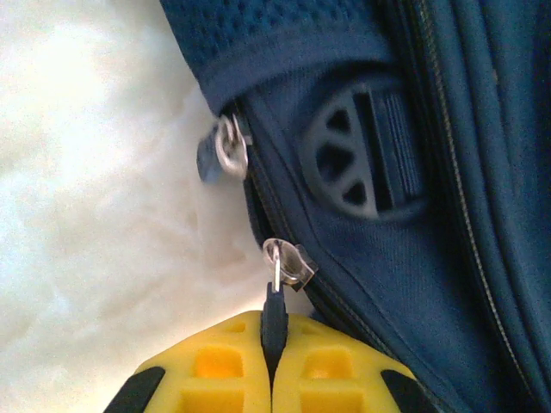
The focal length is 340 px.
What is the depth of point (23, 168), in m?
0.10
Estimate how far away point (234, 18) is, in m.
0.07
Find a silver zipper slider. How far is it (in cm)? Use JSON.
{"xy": [297, 268], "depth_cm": 7.6}
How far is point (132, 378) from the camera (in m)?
0.06
